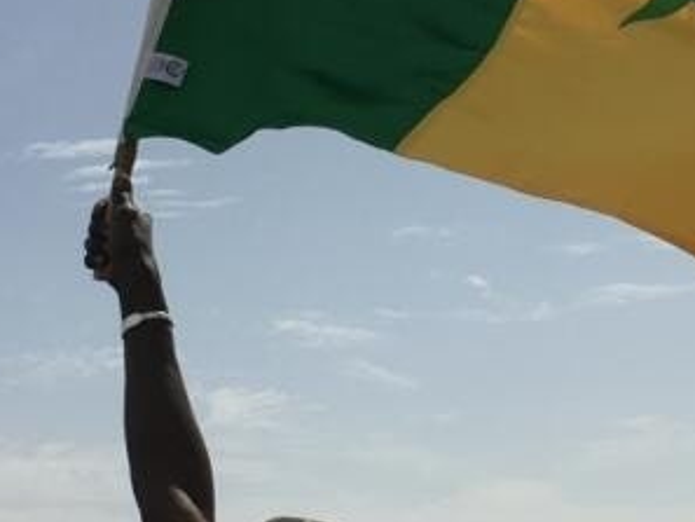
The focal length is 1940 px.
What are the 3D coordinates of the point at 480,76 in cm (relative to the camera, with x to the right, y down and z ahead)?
(44, -61, 637)

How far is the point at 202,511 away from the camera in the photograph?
3.83 meters

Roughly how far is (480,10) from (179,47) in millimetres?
1147

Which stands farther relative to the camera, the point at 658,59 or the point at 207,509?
the point at 658,59

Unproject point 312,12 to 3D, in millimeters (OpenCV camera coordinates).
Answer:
(-112, -792, 6156)

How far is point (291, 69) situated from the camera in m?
6.13

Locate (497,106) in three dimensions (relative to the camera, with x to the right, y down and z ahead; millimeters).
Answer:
(495, -512, 6381)

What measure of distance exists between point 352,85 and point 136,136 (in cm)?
93

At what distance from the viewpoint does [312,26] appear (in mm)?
6158

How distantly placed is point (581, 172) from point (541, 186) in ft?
0.47

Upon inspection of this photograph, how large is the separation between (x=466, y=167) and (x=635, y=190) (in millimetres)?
568

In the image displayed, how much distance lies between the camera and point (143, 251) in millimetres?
4252

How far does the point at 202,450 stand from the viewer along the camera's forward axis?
3.89m

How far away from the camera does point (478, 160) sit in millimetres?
6338

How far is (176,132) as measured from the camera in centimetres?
574

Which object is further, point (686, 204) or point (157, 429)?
point (686, 204)

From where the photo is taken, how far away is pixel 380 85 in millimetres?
6275

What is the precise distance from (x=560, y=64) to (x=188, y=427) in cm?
294

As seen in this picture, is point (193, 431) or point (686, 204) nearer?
point (193, 431)

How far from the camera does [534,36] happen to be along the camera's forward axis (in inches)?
254

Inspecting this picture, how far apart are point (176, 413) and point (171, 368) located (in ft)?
0.51
